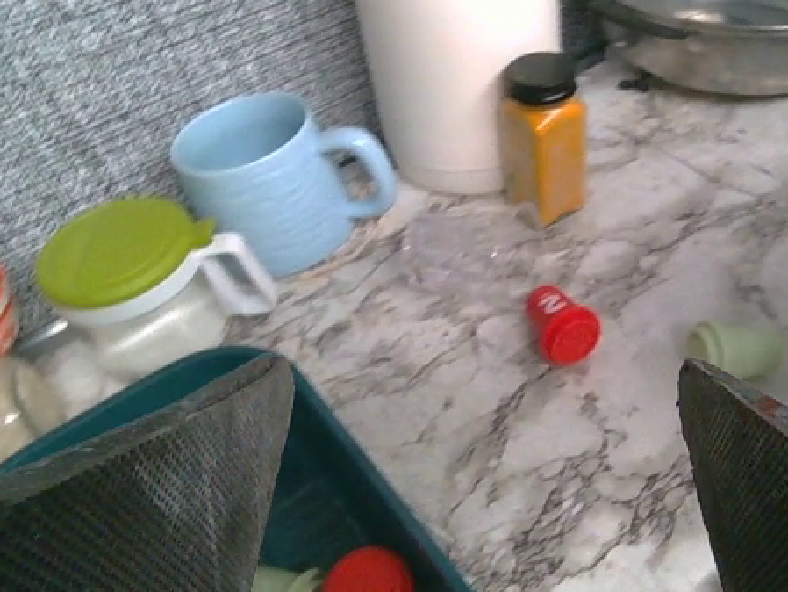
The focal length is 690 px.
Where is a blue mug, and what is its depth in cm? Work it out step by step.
Location: (288, 202)
Endpoints: (228, 102), (340, 245)
Size in pixels = sqrt((340 - 228)^2 + (245 - 102)^2) = 182 px
Physical size: about 12.0 cm
Distance from the camera = focal length * physical size / size in pixels = 690 * 12.0 / 182 = 45.5 cm
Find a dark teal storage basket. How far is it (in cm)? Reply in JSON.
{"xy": [336, 505], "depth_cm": 33.6}
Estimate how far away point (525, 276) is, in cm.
44.2
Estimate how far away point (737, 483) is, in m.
0.113
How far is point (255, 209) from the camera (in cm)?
41.0
